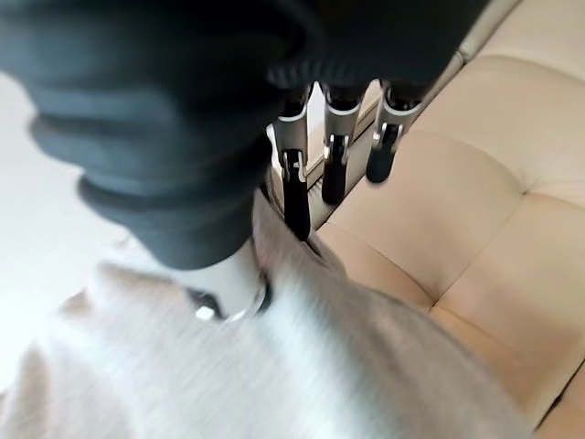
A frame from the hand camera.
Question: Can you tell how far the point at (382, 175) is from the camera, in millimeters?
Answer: About 179 millimeters

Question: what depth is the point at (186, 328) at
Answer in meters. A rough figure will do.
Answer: About 0.15 meters

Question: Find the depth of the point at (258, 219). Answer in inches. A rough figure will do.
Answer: About 5 inches

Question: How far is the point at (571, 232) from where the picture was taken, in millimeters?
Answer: About 392 millimeters

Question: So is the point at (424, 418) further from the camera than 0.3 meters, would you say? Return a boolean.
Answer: False

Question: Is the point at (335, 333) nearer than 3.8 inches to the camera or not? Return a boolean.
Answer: False

